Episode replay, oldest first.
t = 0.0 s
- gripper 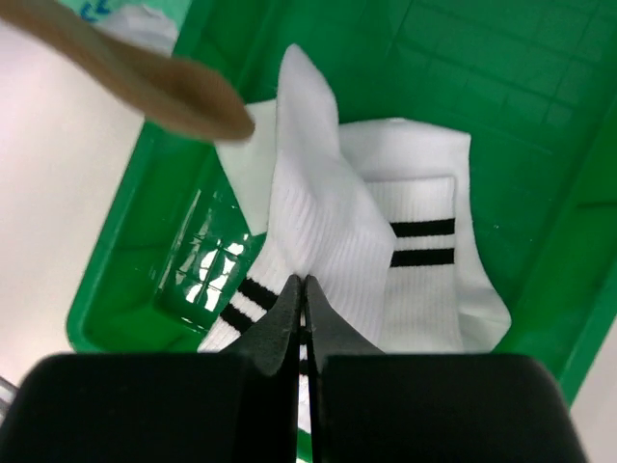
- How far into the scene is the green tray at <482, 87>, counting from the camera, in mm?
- 230 mm
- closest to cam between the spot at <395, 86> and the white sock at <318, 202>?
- the white sock at <318, 202>
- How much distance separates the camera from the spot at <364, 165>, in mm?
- 226 mm
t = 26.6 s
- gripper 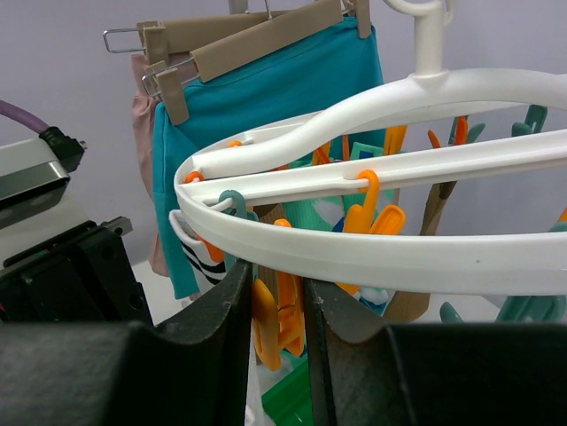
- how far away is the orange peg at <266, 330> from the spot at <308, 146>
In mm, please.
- 127 mm
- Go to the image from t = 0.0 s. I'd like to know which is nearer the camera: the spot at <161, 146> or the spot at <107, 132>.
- the spot at <161, 146>
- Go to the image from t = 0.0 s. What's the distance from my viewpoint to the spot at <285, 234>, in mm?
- 149 mm
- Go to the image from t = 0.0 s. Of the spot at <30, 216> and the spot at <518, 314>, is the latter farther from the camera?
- nope
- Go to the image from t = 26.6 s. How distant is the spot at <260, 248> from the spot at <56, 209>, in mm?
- 137 mm
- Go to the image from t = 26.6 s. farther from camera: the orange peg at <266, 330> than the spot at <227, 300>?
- yep
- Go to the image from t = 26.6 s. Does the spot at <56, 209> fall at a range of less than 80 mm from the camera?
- nope
